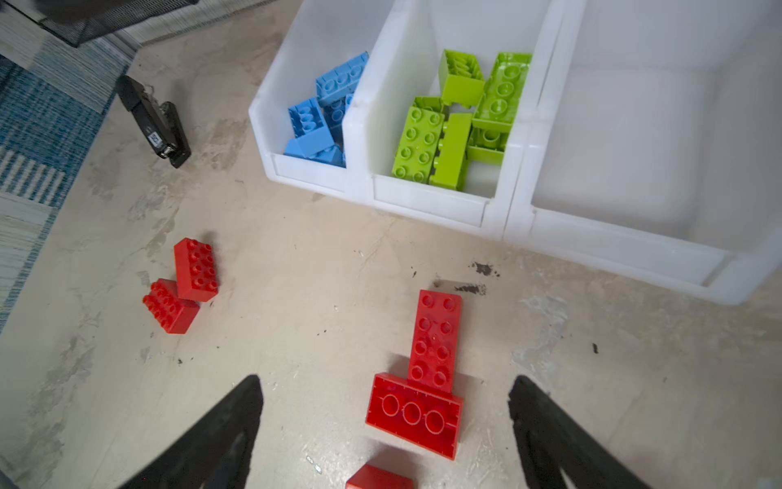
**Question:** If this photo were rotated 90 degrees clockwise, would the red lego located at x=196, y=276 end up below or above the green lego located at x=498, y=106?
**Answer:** above

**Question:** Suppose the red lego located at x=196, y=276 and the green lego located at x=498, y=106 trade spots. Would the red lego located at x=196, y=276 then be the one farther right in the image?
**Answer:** yes

